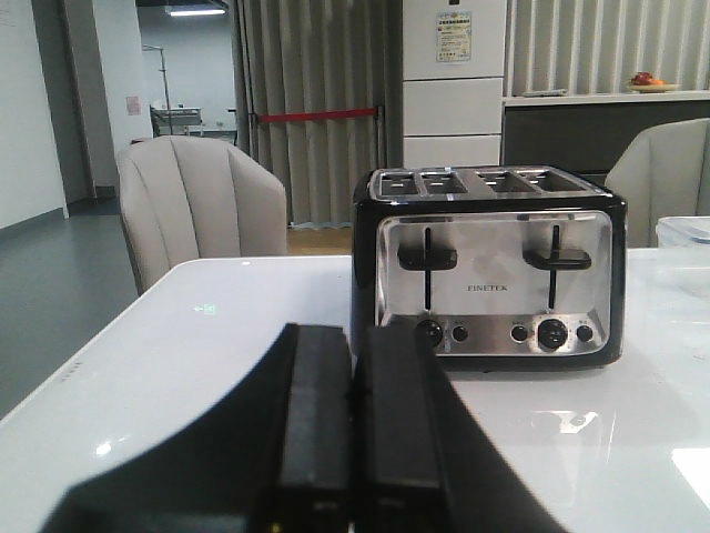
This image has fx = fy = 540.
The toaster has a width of 24.8 cm.
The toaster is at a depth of 50.5 cm.
